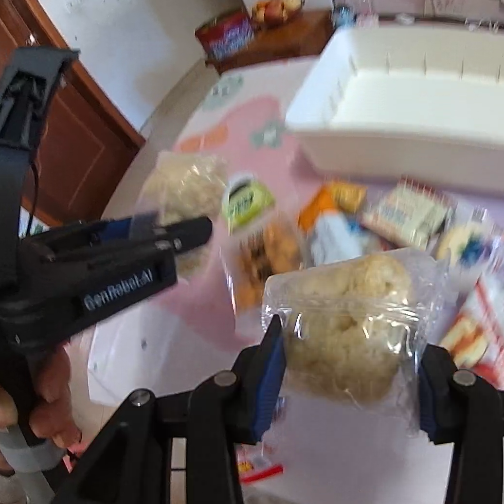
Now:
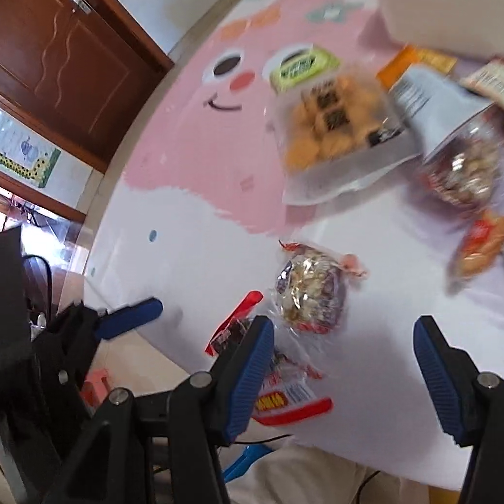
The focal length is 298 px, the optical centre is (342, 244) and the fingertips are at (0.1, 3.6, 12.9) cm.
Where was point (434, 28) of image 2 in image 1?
[350, 160]
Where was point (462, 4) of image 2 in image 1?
[365, 141]
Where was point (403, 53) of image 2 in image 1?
[320, 194]
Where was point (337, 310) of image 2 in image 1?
[285, 407]
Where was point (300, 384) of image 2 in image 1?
[260, 456]
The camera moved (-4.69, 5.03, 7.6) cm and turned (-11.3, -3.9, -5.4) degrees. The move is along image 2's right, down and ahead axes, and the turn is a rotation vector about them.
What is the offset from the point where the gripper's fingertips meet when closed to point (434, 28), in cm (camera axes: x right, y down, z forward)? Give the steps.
Match in image 1: (350, 160)
Lens distortion: too large to triangulate
Depth ~ 20.9 cm
Right of the camera ~ 8.3 cm
Down from the camera ~ -19.5 cm
Offset = (right, down, depth) - fingertips = (8.3, -19.5, 20.9) - (0.1, 3.6, 12.9) = (8.2, -23.1, 8.0) cm
Between the fingers? no
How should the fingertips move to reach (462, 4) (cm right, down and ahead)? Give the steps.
Match in image 1: (365, 141)
Lens distortion: too large to triangulate
Depth ~ 16.8 cm
Right of the camera ~ 9.7 cm
Down from the camera ~ -19.5 cm
Offset = (right, down, depth) - fingertips = (9.7, -19.5, 16.8) - (0.1, 3.6, 12.9) = (9.6, -23.1, 3.9) cm
Between the fingers? no
